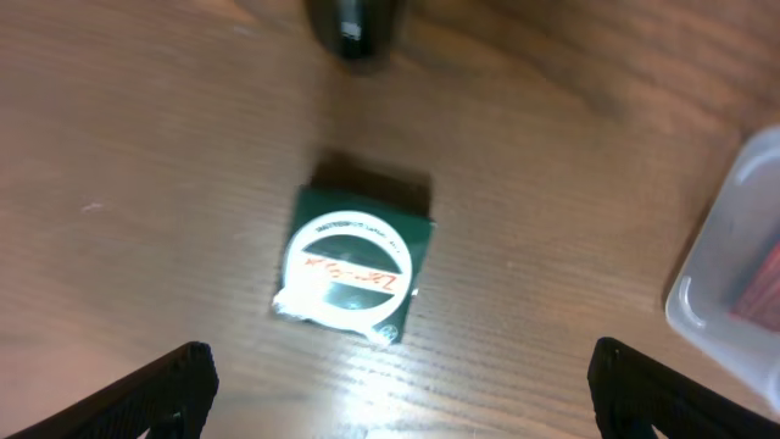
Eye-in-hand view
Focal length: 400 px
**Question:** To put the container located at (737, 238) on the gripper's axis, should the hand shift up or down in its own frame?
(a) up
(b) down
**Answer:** b

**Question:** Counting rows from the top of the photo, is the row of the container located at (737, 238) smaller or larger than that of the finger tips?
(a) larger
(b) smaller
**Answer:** b

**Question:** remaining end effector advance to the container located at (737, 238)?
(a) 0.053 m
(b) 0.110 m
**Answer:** b

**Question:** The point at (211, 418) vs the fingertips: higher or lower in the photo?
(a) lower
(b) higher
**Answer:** a

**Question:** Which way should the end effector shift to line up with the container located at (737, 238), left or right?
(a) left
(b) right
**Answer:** b

